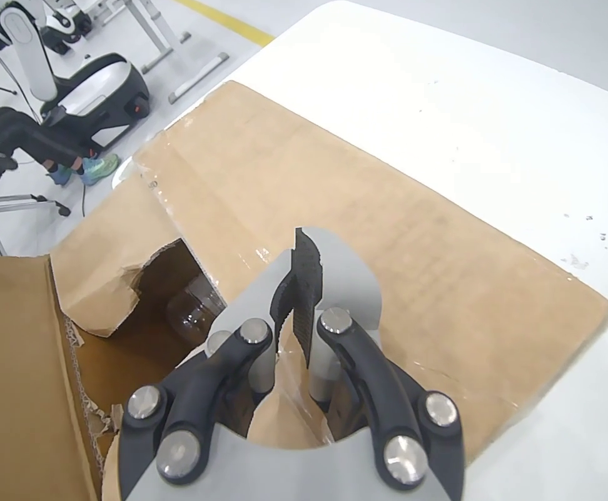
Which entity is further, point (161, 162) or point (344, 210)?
point (161, 162)

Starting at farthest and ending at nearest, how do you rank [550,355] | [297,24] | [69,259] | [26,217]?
[26,217], [297,24], [69,259], [550,355]

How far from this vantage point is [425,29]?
454 mm

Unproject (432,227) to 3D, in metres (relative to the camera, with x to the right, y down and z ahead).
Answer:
(0.059, -0.010, 0.142)

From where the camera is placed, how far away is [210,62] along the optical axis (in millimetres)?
1924

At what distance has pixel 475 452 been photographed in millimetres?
97

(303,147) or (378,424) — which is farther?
(303,147)

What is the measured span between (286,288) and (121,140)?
2.25 meters

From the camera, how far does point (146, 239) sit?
0.21 meters

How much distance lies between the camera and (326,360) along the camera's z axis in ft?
0.28

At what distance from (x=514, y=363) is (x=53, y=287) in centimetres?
31.5

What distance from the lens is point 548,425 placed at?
0.21 m

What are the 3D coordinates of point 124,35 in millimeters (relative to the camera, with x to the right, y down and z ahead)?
(-1751, -2078, 2777)

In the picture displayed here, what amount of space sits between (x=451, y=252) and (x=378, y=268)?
33 millimetres

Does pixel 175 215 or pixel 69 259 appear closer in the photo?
pixel 175 215

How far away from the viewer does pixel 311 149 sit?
19.3 centimetres

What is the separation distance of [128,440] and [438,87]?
472mm

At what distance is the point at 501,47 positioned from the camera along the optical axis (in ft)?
3.89

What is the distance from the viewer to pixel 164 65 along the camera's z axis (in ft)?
7.15

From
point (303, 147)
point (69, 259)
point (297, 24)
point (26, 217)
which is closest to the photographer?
point (303, 147)

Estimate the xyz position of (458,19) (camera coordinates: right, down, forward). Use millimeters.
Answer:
(709, -1066, 1344)

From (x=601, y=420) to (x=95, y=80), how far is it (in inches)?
93.87

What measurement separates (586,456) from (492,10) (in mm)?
1764
